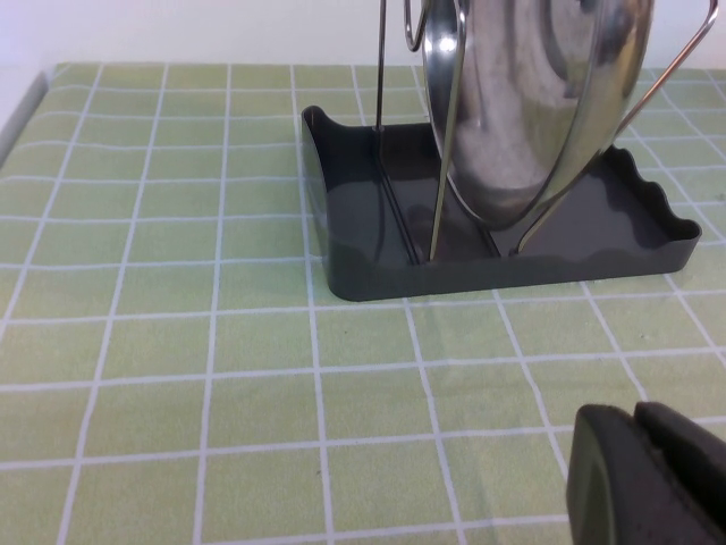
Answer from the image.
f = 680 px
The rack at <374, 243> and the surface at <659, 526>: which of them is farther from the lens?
rack at <374, 243>
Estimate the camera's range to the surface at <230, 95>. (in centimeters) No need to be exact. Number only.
54
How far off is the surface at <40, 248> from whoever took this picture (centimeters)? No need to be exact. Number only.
38
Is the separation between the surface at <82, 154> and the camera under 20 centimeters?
no
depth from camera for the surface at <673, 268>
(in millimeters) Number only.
389
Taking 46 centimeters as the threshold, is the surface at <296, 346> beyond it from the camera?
no
